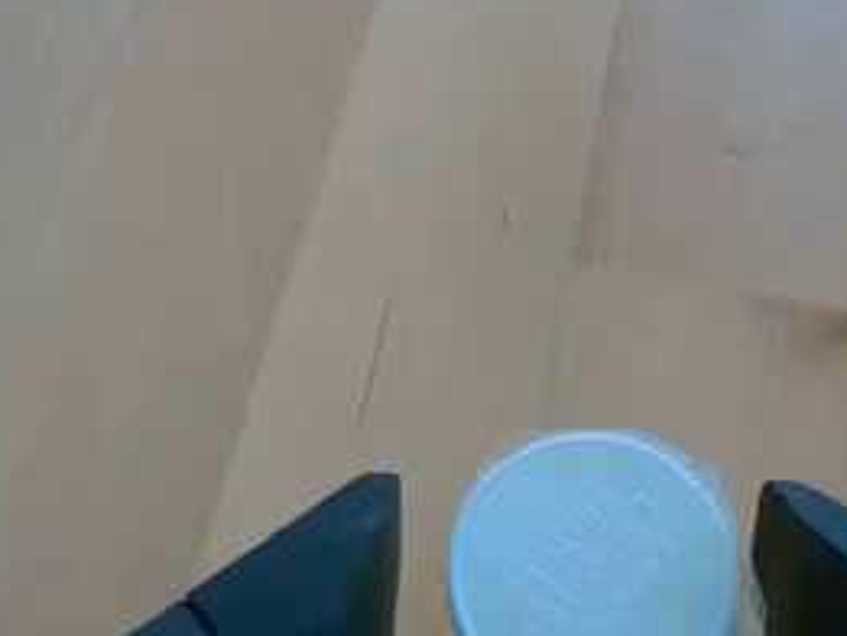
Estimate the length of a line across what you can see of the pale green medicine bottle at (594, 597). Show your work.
Real size ≈ 2.5 cm
Opposite edges: (453, 610), (741, 584)
Size in pixels = √((741 - 453)² + (610 - 584)²) = 289 px
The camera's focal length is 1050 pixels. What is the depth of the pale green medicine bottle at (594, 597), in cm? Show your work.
Depth = focal length · real size / size in pixels = 1050 · 2.5 / 289 = 9.1 cm
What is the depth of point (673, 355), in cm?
17.3
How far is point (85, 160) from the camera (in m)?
0.191
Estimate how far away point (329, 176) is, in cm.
19.0
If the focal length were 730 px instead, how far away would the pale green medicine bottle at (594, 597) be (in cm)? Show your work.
Depth = focal length · real size / size in pixels = 730 · 2.5 / 289 = 6.3 cm
